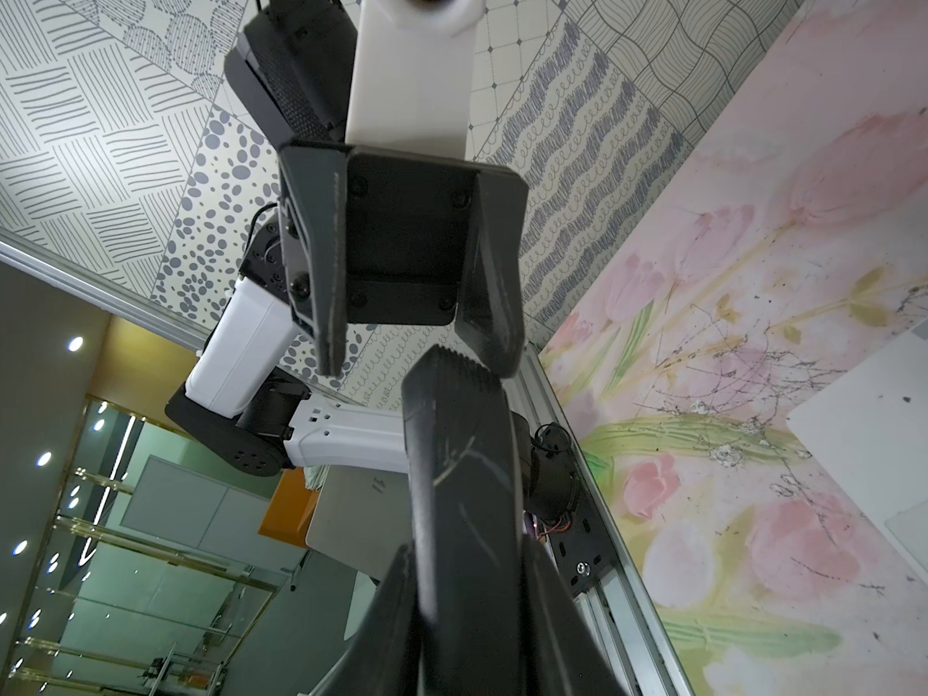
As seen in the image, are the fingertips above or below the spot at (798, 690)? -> The fingertips appear above the spot at (798, 690) in the image.
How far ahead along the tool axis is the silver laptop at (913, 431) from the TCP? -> 0.131 m ahead.
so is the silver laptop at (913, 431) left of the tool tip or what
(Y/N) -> N
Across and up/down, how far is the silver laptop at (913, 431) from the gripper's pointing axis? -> Go 0.275 m right and 0.067 m down.
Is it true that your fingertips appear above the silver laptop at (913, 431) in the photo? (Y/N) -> N.
